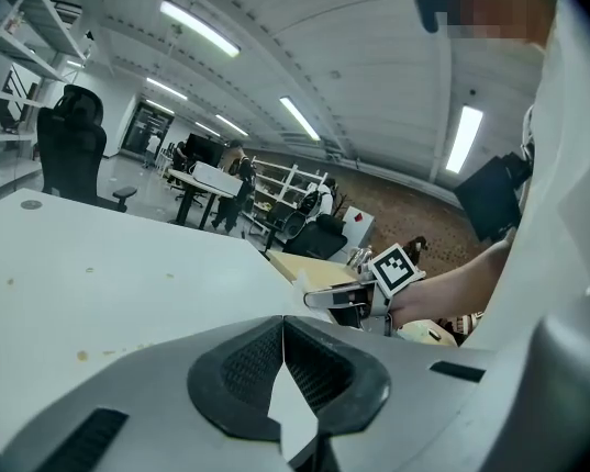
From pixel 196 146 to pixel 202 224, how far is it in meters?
2.625

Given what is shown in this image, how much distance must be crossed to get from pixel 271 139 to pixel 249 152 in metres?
1.094

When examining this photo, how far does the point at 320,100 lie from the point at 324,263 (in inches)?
111.63

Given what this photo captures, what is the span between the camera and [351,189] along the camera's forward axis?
3.923 metres

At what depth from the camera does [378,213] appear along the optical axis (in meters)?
3.483

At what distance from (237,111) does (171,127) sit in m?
2.528

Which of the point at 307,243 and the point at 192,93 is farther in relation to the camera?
the point at 192,93

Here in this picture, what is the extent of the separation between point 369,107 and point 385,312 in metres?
2.941

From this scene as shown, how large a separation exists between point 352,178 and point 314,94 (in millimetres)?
2188

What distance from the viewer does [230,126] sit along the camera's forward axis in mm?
4558

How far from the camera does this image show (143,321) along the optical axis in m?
0.156

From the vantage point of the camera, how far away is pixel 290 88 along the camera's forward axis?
2.373 meters

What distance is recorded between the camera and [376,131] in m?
2.559

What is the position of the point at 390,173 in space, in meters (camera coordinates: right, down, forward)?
(1.960, -1.257, 3.079)

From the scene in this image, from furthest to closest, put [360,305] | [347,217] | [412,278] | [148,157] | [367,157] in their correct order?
[148,157]
[367,157]
[347,217]
[360,305]
[412,278]

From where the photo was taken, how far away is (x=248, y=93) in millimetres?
2957

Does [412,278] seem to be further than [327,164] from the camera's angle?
No

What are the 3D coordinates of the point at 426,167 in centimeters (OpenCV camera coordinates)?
(255.8, -131.0, 266.1)

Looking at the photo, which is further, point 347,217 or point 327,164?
point 327,164

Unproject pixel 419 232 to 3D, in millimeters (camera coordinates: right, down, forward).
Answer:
(2475, -77, 2948)

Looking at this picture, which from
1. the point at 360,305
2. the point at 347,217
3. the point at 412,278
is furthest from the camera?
the point at 347,217

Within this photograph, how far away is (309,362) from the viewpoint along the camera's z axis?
0.268 ft

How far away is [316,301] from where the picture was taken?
28.0 centimetres
